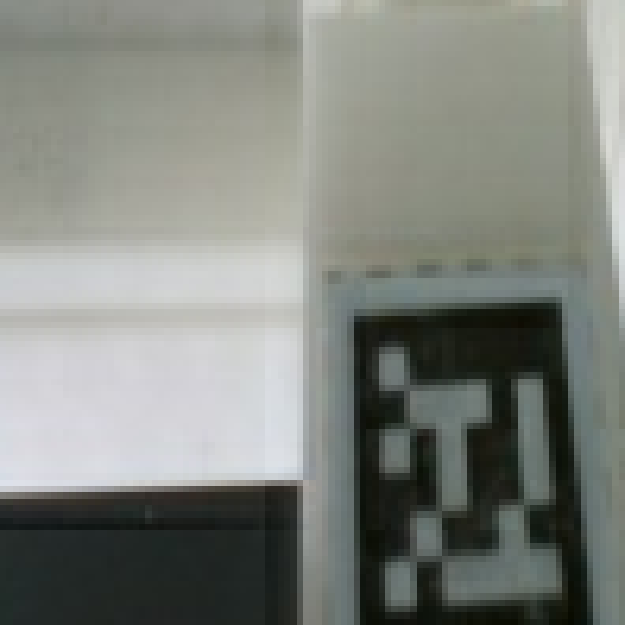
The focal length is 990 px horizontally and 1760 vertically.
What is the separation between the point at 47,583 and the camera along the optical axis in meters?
0.22

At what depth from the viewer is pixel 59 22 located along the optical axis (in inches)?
6.16

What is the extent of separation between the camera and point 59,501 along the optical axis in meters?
0.21

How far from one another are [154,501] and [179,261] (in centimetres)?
7.3

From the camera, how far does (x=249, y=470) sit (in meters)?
0.15

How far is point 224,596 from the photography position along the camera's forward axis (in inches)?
8.77

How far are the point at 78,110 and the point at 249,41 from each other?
0.03 m

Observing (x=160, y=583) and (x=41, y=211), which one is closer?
(x=41, y=211)

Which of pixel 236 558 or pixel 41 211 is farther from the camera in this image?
pixel 236 558

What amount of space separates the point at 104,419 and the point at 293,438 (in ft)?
0.09

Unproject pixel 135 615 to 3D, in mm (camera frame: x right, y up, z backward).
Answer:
(-38, -37, -224)

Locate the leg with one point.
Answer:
(470, 381)

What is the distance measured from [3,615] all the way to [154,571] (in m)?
0.03

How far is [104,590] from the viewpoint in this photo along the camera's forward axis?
22.0 centimetres

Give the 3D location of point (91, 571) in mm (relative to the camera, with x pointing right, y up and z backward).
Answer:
(-46, -31, -218)

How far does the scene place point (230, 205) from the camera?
145 mm

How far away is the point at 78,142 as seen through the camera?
150mm
